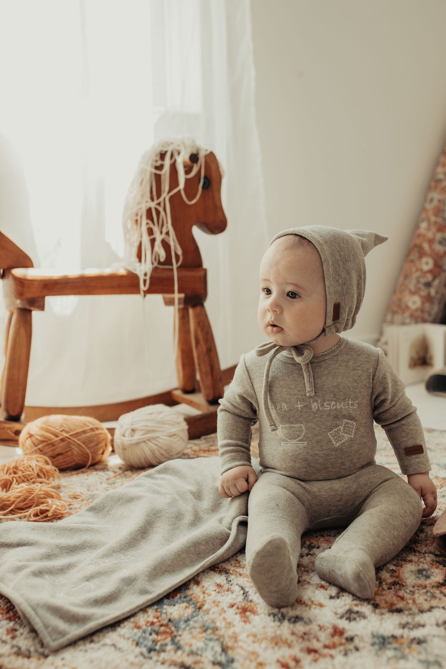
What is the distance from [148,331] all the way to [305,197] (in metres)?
0.93

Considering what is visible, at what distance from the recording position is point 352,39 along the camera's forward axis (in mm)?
2289

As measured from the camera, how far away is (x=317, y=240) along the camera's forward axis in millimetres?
859

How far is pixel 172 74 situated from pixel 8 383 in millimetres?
1160

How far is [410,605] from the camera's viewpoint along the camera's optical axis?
0.70 metres

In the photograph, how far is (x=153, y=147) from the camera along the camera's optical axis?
144cm

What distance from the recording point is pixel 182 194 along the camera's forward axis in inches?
57.9

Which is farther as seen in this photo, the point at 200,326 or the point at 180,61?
the point at 180,61

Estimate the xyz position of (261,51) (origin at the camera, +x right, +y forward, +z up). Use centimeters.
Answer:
(15, 212, 112)

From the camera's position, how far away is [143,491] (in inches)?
40.3

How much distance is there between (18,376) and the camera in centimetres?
139

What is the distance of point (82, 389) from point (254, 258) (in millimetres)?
818

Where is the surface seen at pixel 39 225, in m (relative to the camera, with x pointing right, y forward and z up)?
(-0.58, 1.71, 0.35)

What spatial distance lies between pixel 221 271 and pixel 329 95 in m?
0.94

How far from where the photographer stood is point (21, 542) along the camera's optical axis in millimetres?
849

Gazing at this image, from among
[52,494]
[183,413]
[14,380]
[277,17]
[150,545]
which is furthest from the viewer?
[277,17]

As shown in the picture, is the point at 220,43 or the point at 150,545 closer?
the point at 150,545

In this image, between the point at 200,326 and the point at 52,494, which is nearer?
the point at 52,494

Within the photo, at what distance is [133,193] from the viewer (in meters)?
1.46

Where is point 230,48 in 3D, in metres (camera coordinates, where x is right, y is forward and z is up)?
(0.03, 1.94, 1.03)

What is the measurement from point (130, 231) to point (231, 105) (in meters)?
0.80

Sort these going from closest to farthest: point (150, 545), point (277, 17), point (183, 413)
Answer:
point (150, 545) → point (183, 413) → point (277, 17)

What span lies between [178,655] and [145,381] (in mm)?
1370
